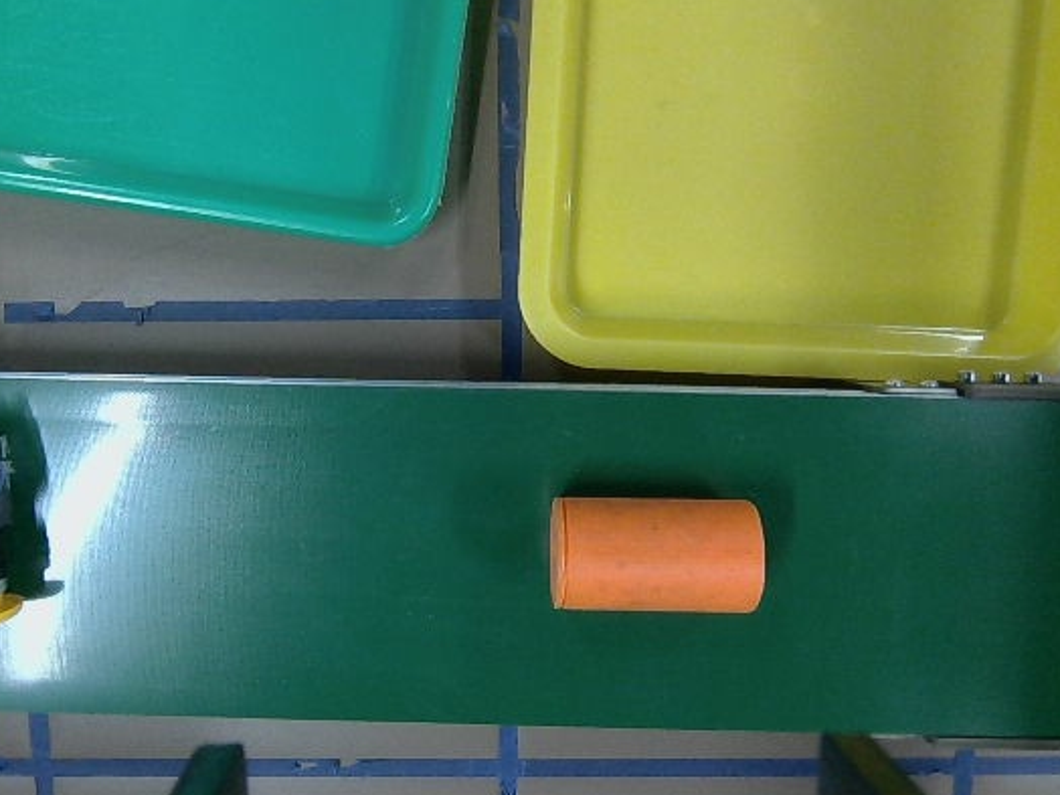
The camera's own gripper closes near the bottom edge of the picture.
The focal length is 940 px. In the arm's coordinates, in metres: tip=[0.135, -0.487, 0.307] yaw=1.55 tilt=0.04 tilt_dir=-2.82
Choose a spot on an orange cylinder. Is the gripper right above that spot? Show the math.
Orange cylinder: at (626, 553)
Where the gripper would land: (496, 517)
Error right in the image ~ 0.050 m
Error up in the image ~ -0.011 m
Image right, in the arm's axes = (cos(yaw), sin(yaw)) = (cos(1.55), sin(1.55)) = (0.021, 1.000)
Image up, in the arm's axes = (-sin(yaw), cos(yaw)) = (-1.000, 0.021)
Move = error right * image right + error up * image up = 0.050 * (0.021, 1.000) + (-0.011) * (-1.000, 0.021) = (0.012, 0.050) m
New position = tip + move = (0.135, -0.487) + (0.012, 0.050) = (0.147, -0.437) m
Length of the move = sqrt(0.012**2 + 0.050**2) = 0.051 m
Lined up (within 0.02 m)? 0.051 >= 0.02, so no
